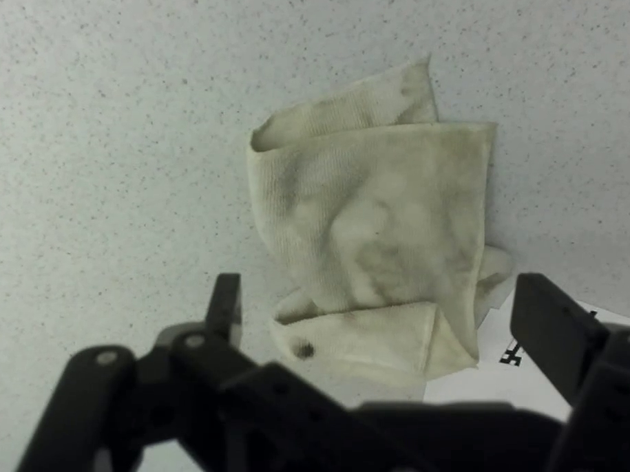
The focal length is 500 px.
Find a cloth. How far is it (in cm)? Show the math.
Location: (368, 173)
Edge pixels: (360, 81), (407, 383)
Size in pixels = √((407 − 360)² + (383 − 81)²) = 306 px
True size ≈ 20.7 cm
Depth = focal length × true size ÷ size in pixels = 500 × 20.7 ÷ 306 = 33.8 cm
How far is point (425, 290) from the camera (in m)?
0.34
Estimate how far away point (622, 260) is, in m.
0.37
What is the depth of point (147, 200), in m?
0.33
